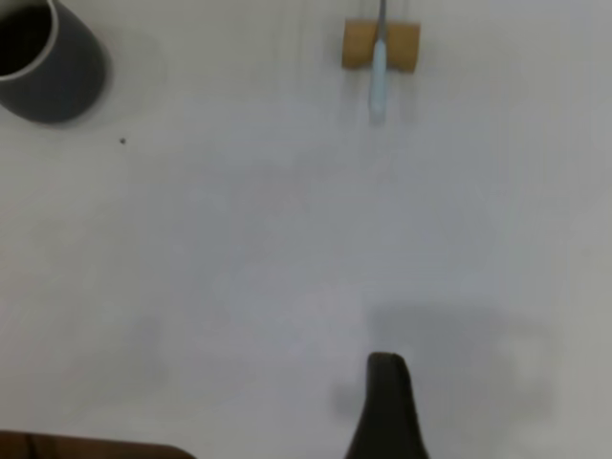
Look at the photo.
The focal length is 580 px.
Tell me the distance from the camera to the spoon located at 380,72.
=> Approximately 447 mm.
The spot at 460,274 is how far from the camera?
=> 458 mm.
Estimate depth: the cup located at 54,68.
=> I'd say 436 mm.
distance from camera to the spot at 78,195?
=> Depth: 489 mm.
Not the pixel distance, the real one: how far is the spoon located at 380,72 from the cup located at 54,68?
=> It's about 244 mm.
